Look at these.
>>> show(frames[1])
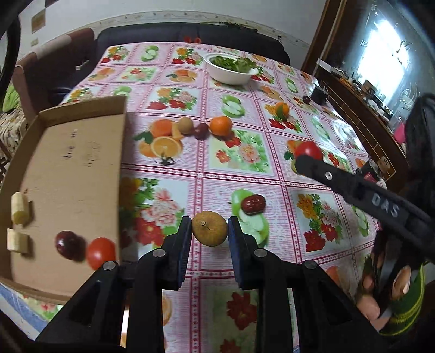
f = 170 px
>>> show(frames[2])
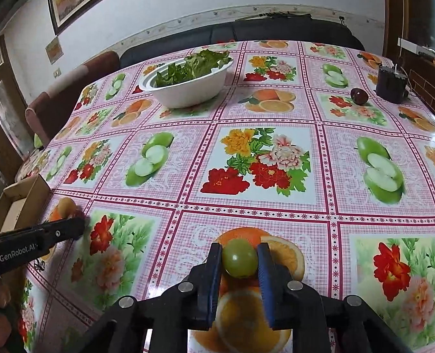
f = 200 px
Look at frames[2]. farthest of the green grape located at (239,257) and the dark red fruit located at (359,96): the dark red fruit
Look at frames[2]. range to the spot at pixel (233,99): 27.8 cm
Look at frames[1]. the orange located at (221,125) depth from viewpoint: 24.2 cm
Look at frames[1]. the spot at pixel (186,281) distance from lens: 13.9 cm
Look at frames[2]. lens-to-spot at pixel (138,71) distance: 41.3 cm
